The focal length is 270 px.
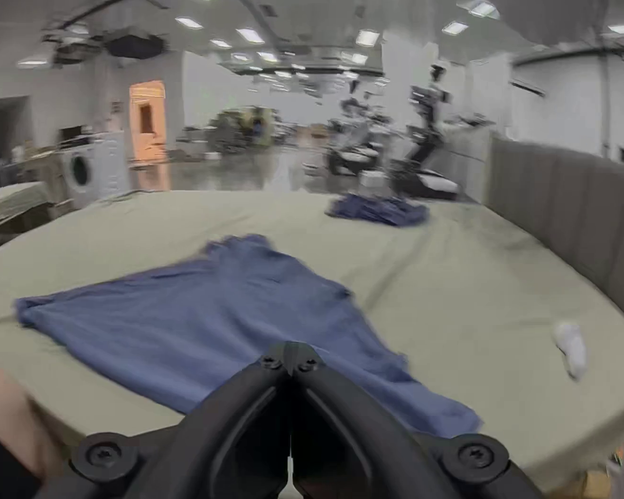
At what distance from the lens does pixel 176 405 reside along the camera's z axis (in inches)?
10.10

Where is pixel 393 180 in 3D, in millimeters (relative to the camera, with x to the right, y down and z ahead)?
(861, -709, 2706)

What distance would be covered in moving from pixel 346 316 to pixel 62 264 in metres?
0.694

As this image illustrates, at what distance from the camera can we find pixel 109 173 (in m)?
2.393

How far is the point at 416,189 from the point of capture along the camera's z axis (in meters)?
2.546

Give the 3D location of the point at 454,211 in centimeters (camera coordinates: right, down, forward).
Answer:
(66.0, -16.5, 113.5)

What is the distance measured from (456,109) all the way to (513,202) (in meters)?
3.116

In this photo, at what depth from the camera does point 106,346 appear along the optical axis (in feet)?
1.006

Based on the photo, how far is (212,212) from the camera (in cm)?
91.9

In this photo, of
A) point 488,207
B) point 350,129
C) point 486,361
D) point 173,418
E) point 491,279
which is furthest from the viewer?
point 350,129

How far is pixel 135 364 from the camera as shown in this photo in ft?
0.963

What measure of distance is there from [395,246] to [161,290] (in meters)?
0.595

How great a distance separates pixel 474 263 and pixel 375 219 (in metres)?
0.357

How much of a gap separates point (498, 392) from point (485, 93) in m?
3.322

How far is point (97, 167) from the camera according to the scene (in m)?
2.169

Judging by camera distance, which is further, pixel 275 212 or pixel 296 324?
pixel 275 212

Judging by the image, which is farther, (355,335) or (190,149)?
(190,149)

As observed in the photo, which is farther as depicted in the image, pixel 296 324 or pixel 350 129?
pixel 350 129

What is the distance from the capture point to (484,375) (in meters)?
0.328

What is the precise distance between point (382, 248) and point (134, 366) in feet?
2.074

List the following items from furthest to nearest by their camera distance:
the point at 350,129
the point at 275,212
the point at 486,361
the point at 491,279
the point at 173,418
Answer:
the point at 350,129, the point at 275,212, the point at 491,279, the point at 486,361, the point at 173,418

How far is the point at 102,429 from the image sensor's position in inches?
7.84

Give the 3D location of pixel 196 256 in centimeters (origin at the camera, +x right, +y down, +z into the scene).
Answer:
(-27.5, 2.0, 60.5)
